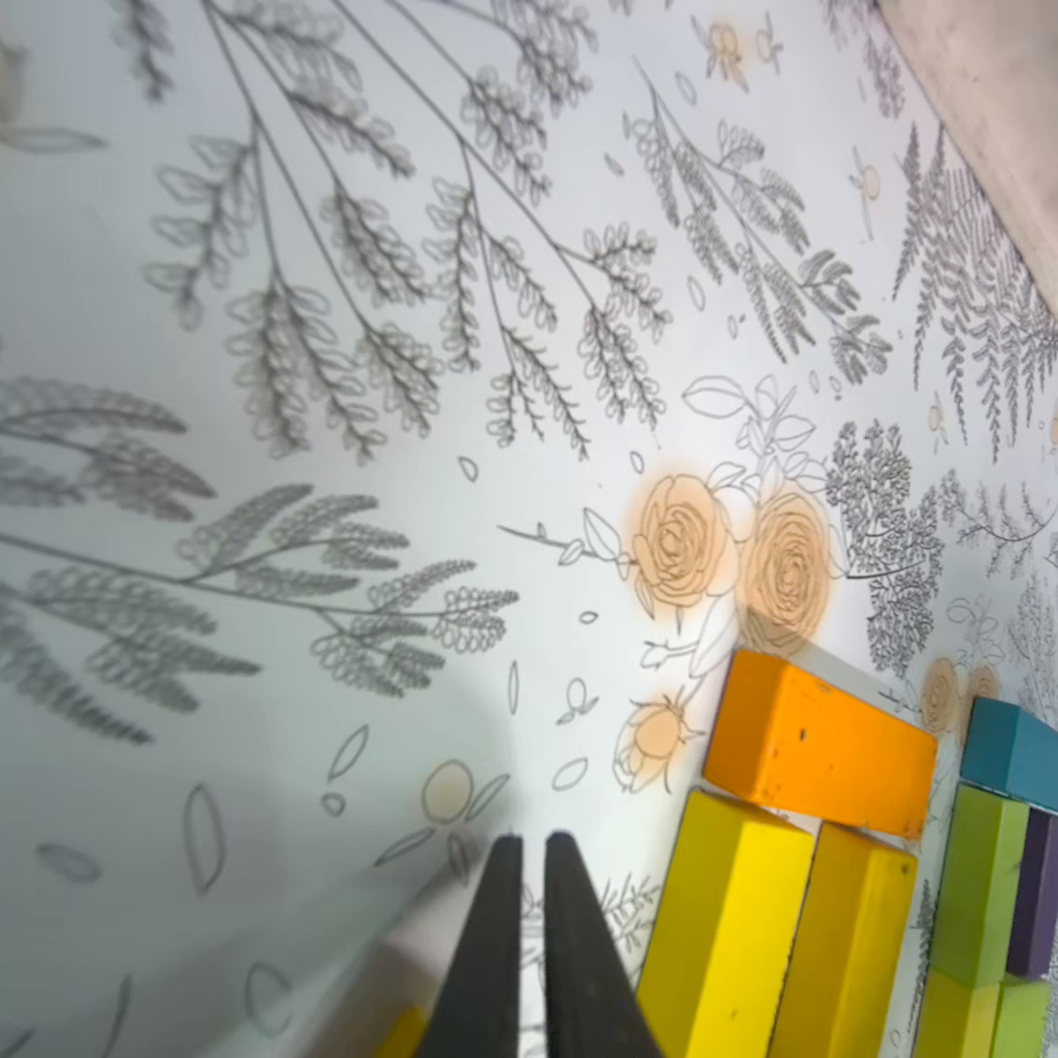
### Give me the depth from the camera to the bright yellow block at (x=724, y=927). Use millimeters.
About 118 mm.

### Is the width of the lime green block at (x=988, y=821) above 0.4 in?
Yep.

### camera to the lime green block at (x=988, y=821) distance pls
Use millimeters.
About 210 mm.

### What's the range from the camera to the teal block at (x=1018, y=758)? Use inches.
About 8.5 in.

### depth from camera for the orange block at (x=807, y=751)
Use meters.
About 0.133 m.

